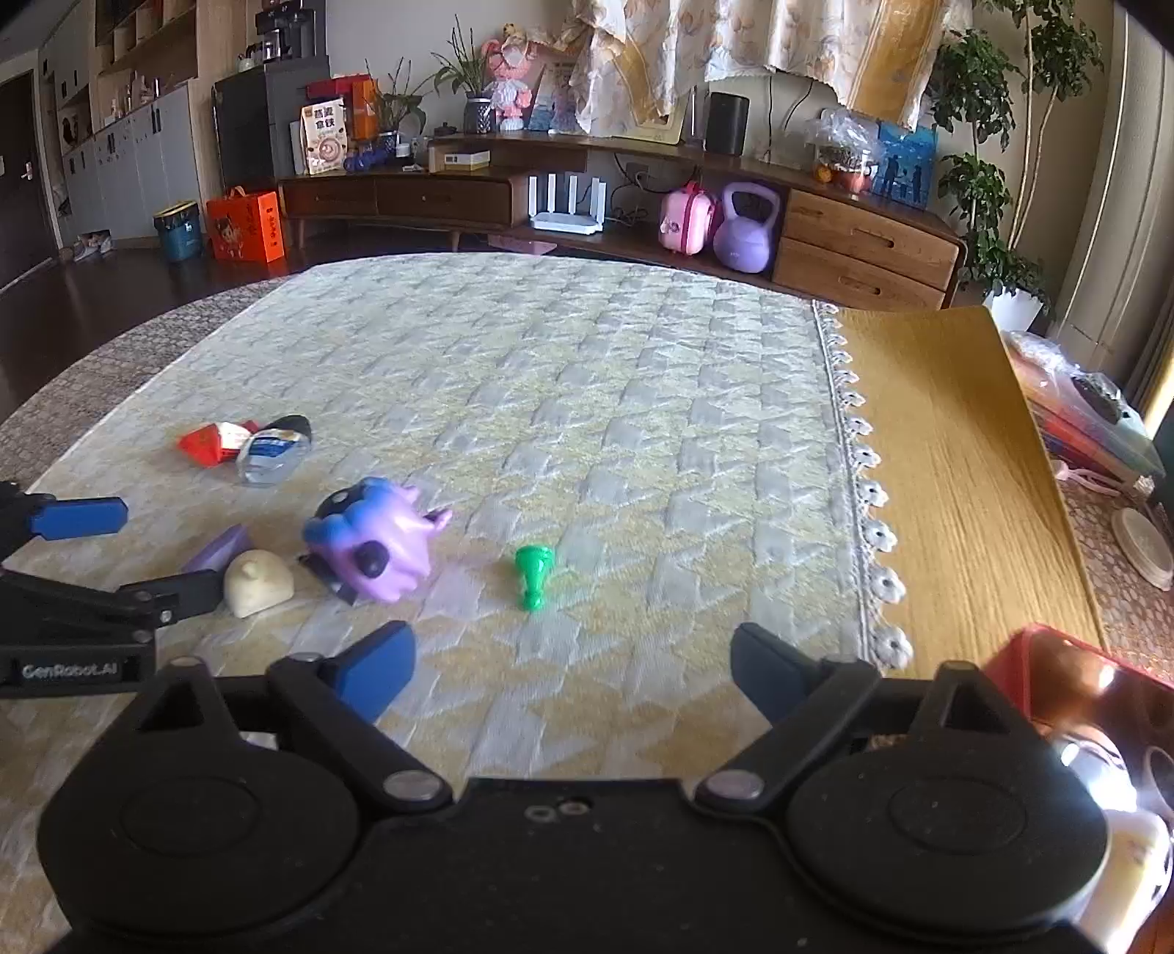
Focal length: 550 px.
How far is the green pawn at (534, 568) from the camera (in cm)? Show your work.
True size: about 2.7 cm
Edge pixels: (534, 544), (534, 611)
Size in pixels = 611 - 544 = 67 px
Depth = focal length * true size / size in pixels = 550 * 2.7 / 67 = 22.2 cm
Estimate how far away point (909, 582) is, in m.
0.233
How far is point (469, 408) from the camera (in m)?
0.315
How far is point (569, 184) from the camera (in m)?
1.587
